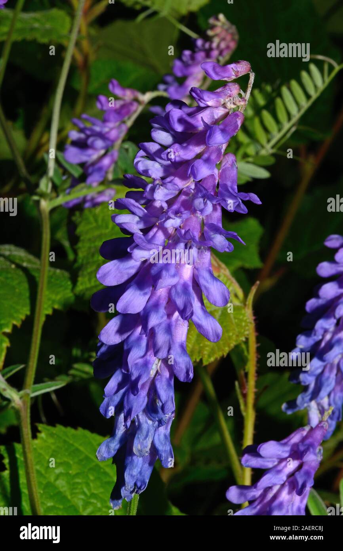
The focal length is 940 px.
1. For a two-finger grasp, how wide is the green plant stem near (34,364) in millimeters? A rough figure will do. Spell it out.
Two millimetres.
2. Along the viewing direction, how far away is the green plant stem near (34,364) in millimeters? A rough figure will do. Spell it out.
Two hundred three millimetres.
3. How far does the camera sit from the pink tinged bud near (225,70) in millimeters? A rough figure will do. Spell it out.
One hundred sixty-three millimetres.
